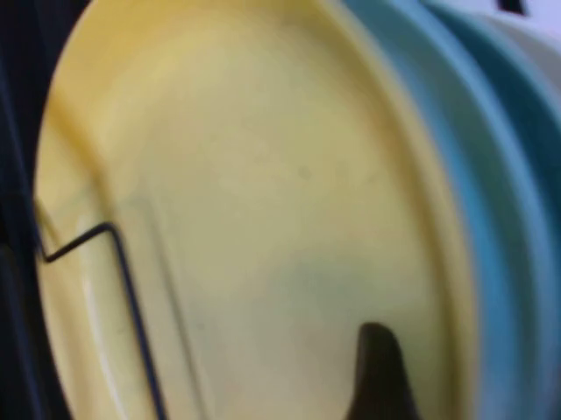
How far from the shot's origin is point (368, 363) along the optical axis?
96 mm

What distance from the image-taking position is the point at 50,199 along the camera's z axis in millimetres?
192

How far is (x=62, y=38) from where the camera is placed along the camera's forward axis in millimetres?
265

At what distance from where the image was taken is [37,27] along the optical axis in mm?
260

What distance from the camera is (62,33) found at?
265 millimetres

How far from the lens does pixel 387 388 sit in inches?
3.45

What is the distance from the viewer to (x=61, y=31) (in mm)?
265

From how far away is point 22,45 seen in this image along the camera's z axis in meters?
0.254

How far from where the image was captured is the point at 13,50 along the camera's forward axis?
25.2 cm
